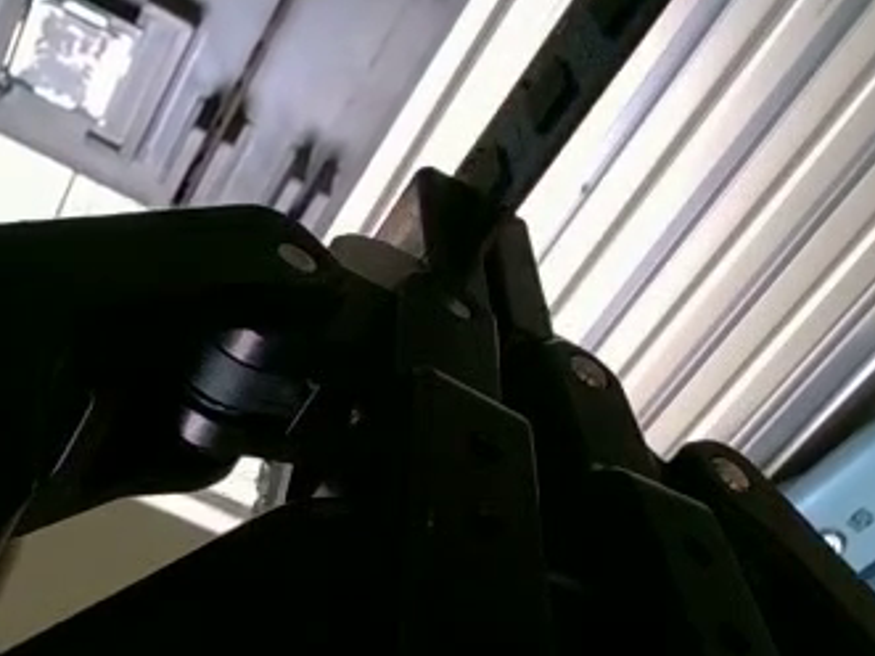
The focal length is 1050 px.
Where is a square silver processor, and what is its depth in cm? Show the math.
Location: (75, 51)
Edges: (20, 28), (125, 79)
Apparent span = √((125 - 20)² + (79 - 28)²) = 117 px
Physical span ≈ 3.6 cm
Distance from the camera = focal length · physical span / apparent span = 1050 · 3.6 / 117 = 32.3 cm
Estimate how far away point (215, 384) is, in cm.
10.3
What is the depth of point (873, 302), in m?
0.392
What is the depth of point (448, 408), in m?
0.093
